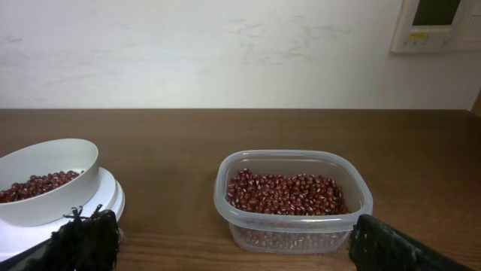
The lateral shift required before the jaws line up with the white bowl near 52,156 is 24.9 cm left.
From the viewpoint of this photo, the white bowl near 52,156 is 32.3 cm away.
